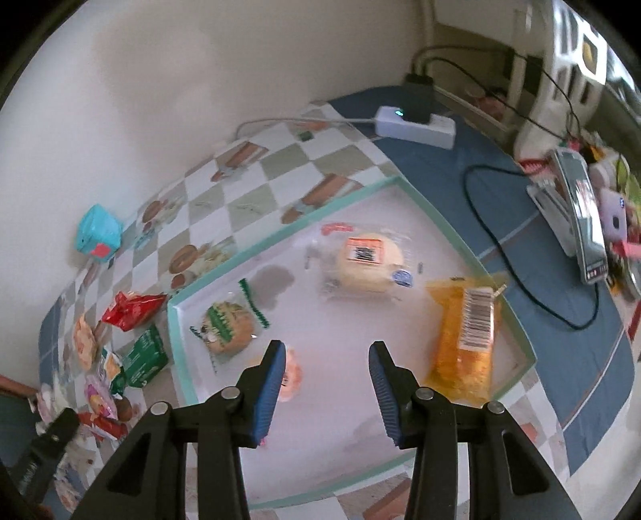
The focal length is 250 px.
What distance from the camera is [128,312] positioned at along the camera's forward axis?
0.724 ft

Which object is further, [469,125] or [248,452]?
[469,125]

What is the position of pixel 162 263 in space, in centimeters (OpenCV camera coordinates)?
(-23.8, -2.7, 30.4)

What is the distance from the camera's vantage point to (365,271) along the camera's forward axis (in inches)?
7.41

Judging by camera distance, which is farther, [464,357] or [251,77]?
[251,77]

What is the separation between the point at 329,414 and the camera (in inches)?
7.52

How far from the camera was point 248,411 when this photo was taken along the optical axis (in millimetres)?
69

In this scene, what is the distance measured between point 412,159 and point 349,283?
0.211 metres

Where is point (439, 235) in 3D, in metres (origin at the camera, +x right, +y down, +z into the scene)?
(0.113, -0.046, 0.222)

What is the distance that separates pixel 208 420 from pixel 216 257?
254mm

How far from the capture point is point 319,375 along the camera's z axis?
206 millimetres

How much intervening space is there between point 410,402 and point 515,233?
260 millimetres

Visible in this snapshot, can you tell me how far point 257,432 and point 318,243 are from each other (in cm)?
16.9

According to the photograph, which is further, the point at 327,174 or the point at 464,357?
the point at 327,174

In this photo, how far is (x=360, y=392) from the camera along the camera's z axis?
0.194 metres

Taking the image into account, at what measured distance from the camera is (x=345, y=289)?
19.9 cm

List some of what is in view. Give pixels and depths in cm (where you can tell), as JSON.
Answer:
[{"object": "phone stand", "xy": [581, 224]}, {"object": "power strip", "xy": [417, 128], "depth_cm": 27.6}, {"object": "tray", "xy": [281, 236], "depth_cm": 24.6}, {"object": "round bun", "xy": [369, 260], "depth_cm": 19.0}, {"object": "green-wrapped cookie", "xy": [226, 328], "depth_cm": 21.7}, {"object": "black cable", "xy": [496, 243]}]

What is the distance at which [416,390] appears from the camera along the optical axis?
0.251 ft
